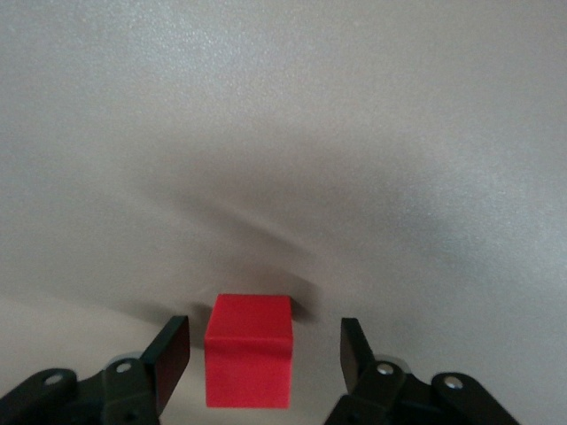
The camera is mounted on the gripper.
In the real scene, point column 414, row 93 and point column 217, row 148 are separated by 8.6 cm, point to point.
Measured from the camera, point column 414, row 93 is 14.3 cm away.
The direct distance between point column 224, row 309 and point column 528, row 270 works out to 14.4 cm.
The z-distance from the camera to point column 217, row 148 is 14.8 cm.
In the depth comparison of point column 528, row 270 and point column 347, row 405, the closer one is point column 347, row 405.
